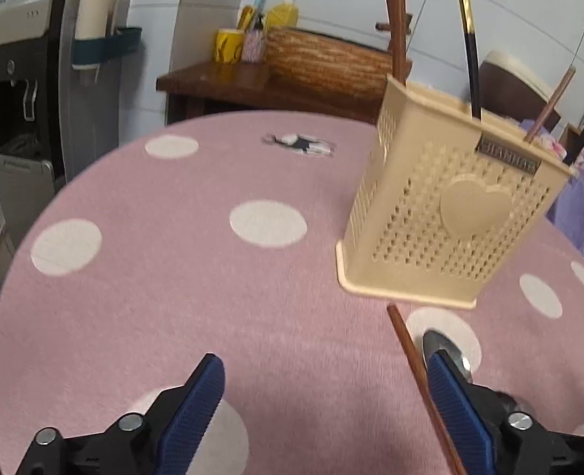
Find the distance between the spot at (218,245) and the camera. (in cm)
26.6 cm
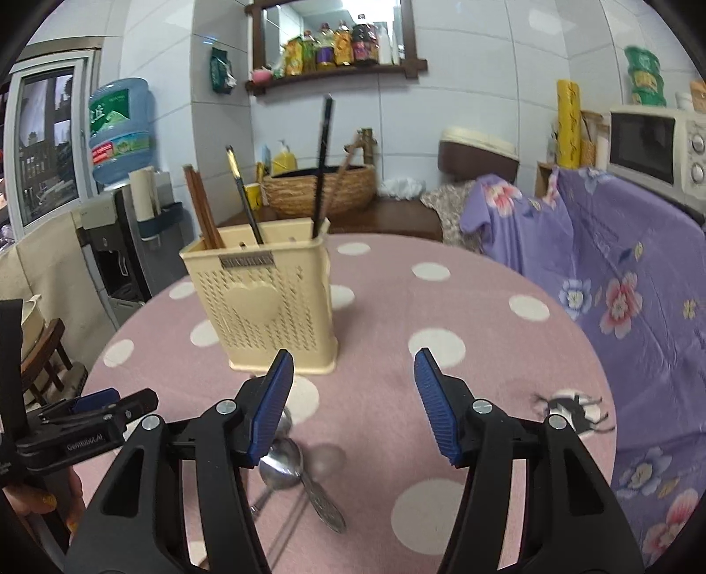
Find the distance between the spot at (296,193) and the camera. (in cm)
73.9 cm
